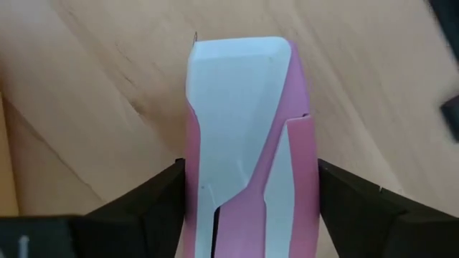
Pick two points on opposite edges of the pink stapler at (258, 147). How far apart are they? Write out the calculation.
Physical size: about 4.9 cm
Edges: (187, 147), (315, 147)
Size in pixels = 315 - 187 = 128 px
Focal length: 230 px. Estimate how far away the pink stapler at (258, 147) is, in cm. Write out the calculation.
Depth = focal length * physical size / size in pixels = 230 * 4.9 / 128 = 8.8 cm
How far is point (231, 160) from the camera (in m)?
0.087
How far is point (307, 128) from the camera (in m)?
0.089
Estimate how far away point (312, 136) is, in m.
0.090
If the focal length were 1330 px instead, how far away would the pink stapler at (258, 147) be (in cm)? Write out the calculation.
Depth = focal length * physical size / size in pixels = 1330 * 4.9 / 128 = 50.9 cm
